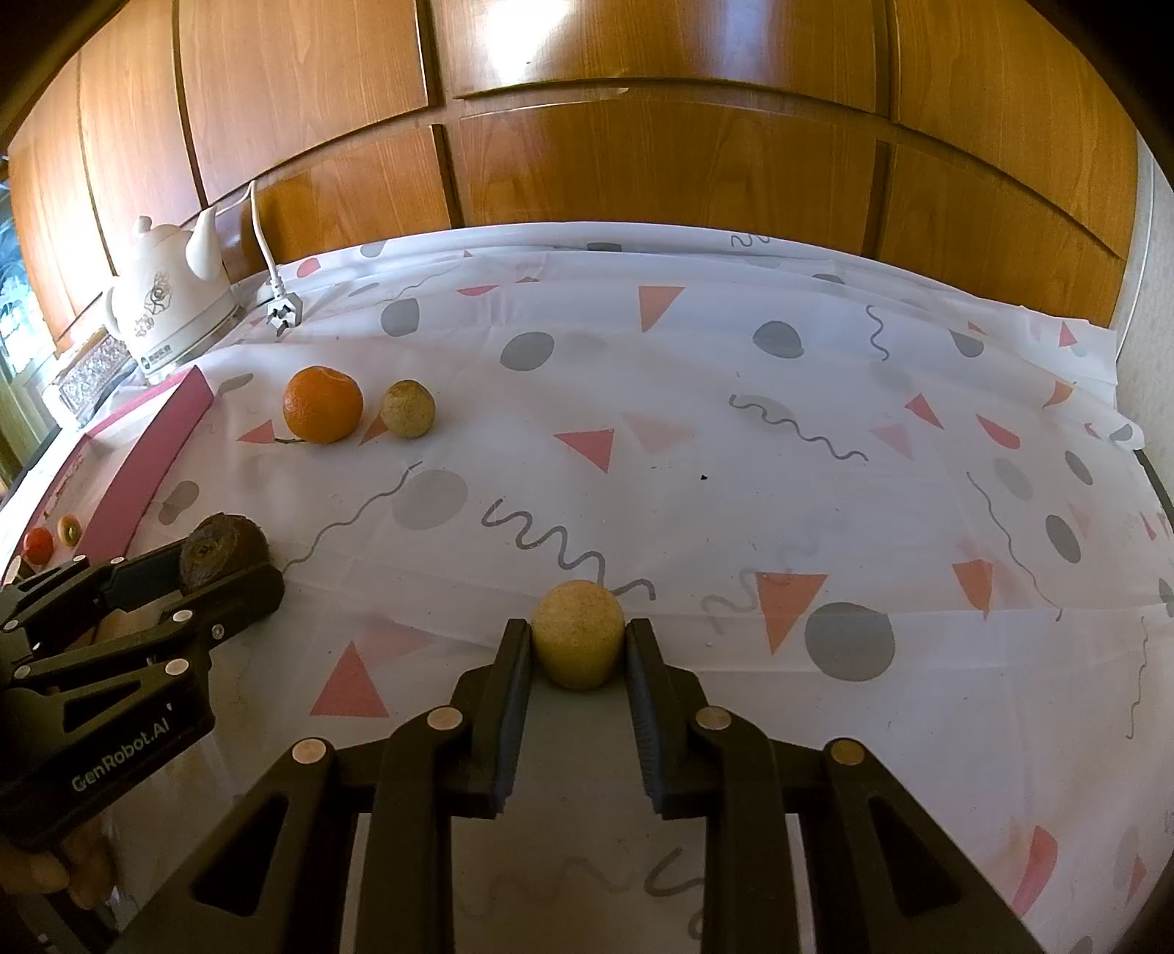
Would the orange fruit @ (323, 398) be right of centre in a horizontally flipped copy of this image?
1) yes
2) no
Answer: 1)
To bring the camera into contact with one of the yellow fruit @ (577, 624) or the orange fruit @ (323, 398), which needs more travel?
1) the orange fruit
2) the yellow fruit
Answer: 1)
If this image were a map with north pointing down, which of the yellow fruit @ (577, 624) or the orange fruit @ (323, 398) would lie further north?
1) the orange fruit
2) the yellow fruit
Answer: 2)
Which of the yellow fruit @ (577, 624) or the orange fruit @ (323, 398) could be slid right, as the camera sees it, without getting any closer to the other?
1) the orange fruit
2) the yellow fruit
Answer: 2)
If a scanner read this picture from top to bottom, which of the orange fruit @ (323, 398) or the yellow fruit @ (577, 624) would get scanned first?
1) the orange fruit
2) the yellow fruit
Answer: 1)
